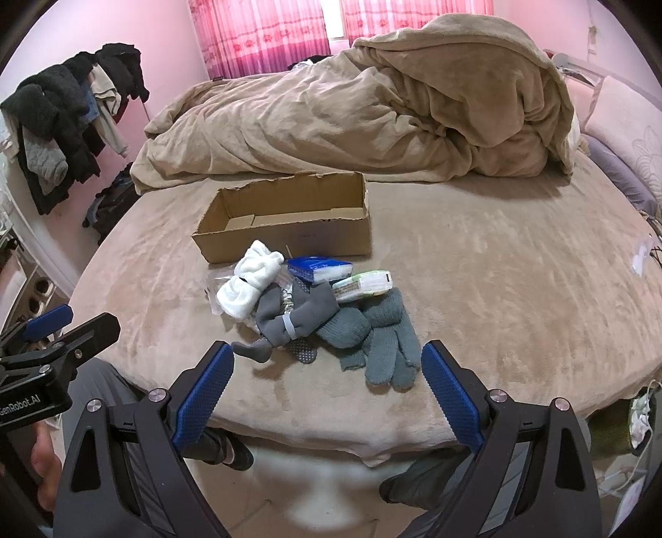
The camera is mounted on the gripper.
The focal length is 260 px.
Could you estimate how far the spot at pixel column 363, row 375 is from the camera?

25.8 cm

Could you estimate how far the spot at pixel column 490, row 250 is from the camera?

33.6 cm

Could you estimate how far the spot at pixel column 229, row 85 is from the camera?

67.3 cm

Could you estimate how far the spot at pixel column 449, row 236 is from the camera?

36.5 cm

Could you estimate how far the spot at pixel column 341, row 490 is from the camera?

50.1 cm

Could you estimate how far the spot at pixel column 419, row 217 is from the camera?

39.9 cm

